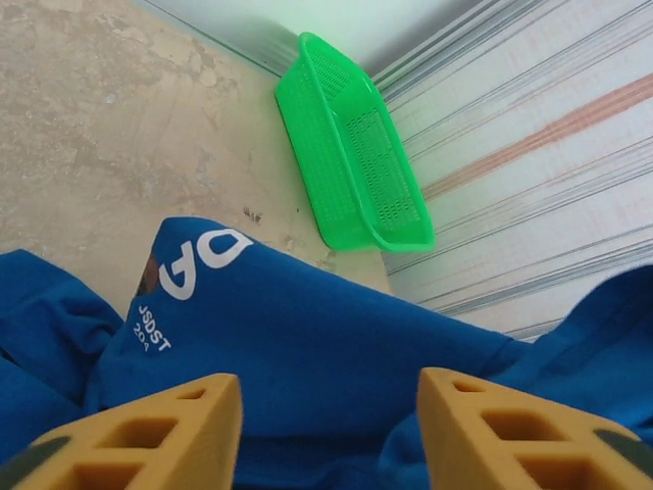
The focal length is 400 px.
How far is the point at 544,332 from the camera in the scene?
0.653 meters

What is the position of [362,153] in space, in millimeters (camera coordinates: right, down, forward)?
(81, -178, 799)

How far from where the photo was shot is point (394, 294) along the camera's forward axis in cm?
80.3

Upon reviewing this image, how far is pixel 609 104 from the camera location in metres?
0.615

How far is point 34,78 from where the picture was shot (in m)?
0.342

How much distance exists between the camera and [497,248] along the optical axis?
2.297 ft

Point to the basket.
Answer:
(352,153)

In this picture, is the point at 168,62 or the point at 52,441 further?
the point at 168,62

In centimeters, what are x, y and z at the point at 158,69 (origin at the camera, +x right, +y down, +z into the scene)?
(-19.4, -20.4, 46.8)

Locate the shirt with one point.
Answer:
(337, 337)

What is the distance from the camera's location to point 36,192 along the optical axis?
30.8 centimetres

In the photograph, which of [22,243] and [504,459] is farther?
[22,243]

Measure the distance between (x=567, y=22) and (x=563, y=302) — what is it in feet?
1.509

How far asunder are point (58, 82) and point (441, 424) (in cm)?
42.7

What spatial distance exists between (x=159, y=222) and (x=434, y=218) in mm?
533

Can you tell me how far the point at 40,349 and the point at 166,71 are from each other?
1.157ft

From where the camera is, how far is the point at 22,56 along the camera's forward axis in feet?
1.122

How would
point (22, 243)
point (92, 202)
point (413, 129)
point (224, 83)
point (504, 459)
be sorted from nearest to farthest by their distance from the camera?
point (504, 459)
point (22, 243)
point (92, 202)
point (224, 83)
point (413, 129)

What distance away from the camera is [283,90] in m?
0.634
